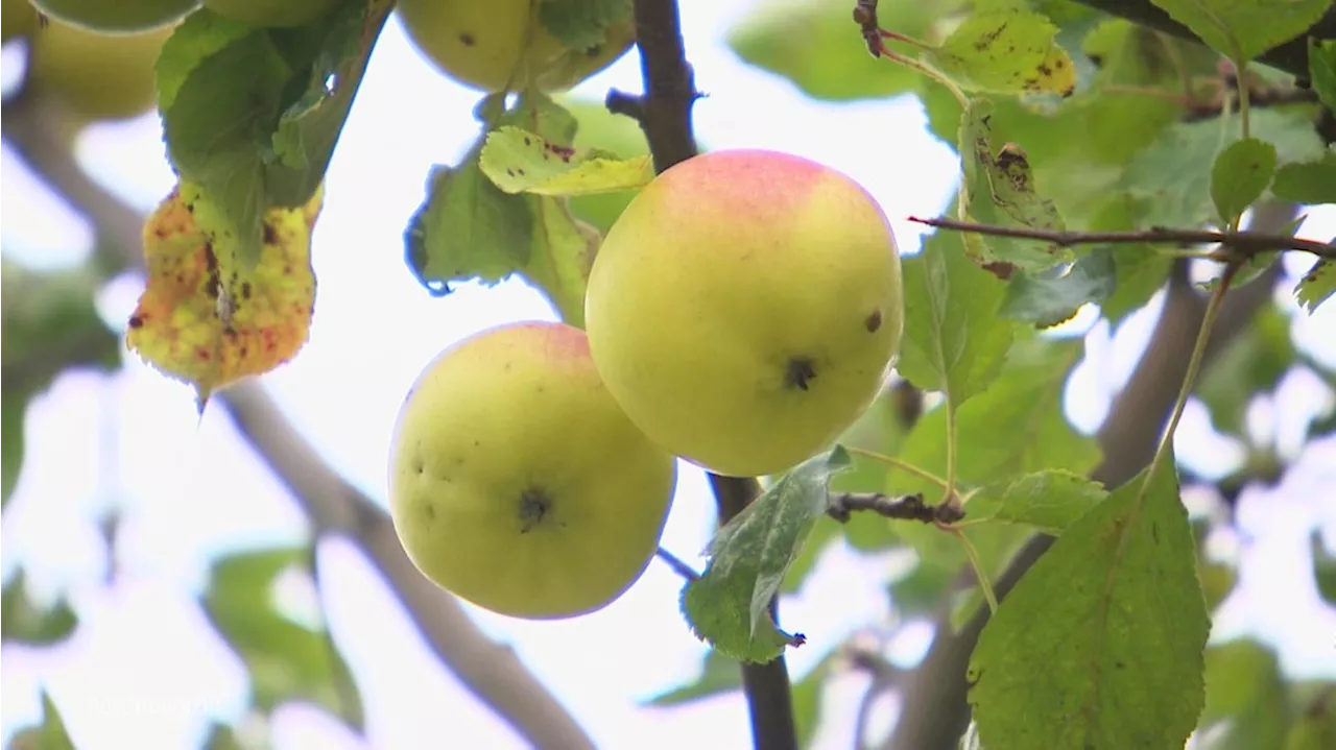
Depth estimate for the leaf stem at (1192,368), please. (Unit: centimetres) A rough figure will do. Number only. 43
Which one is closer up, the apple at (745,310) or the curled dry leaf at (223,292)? apple
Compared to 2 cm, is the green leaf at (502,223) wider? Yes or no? Yes
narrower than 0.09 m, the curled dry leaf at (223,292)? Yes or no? Yes
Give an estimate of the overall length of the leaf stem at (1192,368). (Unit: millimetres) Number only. 50
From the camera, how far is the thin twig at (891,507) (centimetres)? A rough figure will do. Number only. 47
